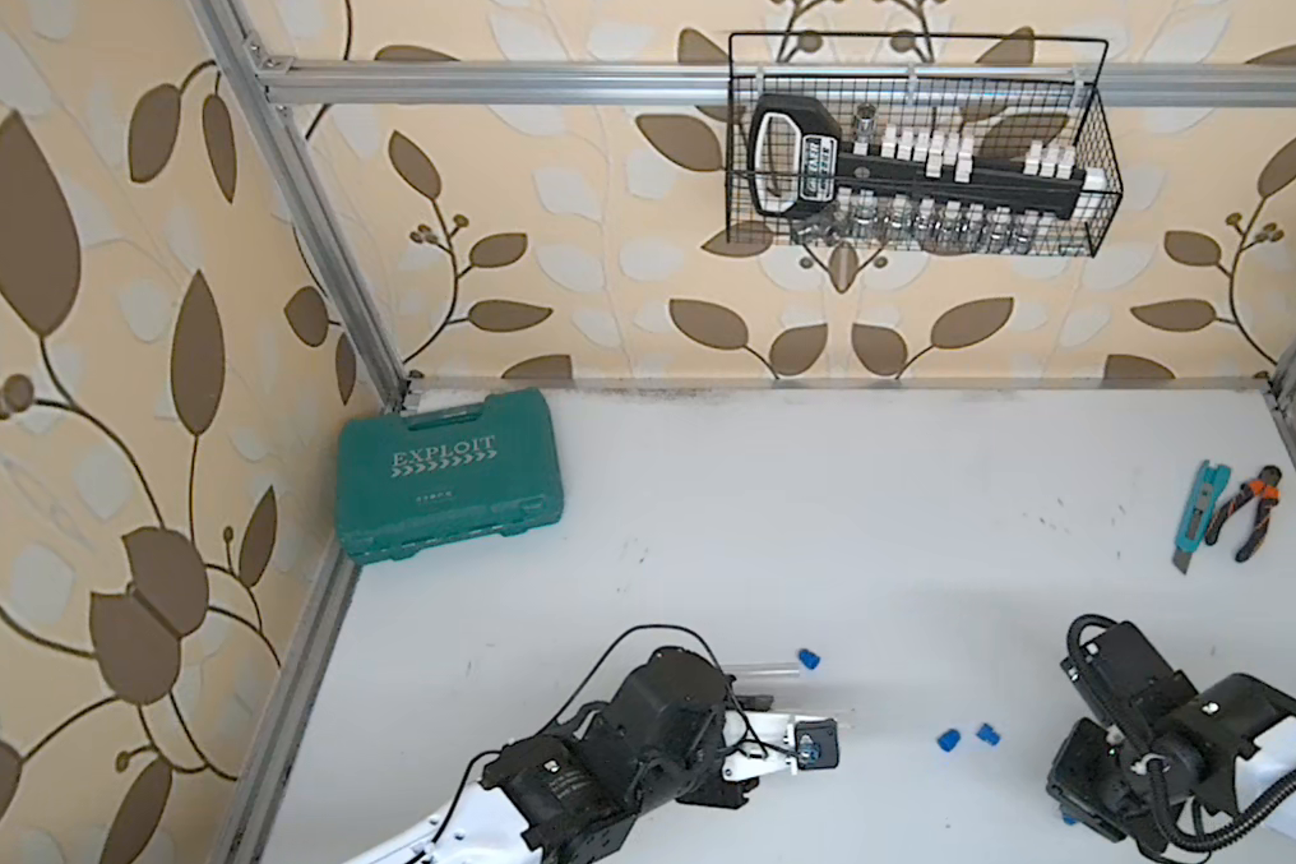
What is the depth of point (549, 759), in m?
0.594
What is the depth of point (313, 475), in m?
1.071
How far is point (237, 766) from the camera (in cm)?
95.1
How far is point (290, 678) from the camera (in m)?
1.024
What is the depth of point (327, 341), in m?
1.126
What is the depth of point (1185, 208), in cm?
106.3
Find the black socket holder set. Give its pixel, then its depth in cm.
(799, 163), 86.3 cm
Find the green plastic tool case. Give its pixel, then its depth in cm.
(421, 477), 107.4 cm
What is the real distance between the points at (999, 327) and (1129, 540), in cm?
31.3
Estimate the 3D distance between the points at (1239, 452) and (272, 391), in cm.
112.3
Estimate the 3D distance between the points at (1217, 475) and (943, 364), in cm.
36.0
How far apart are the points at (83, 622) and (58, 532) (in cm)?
7.6
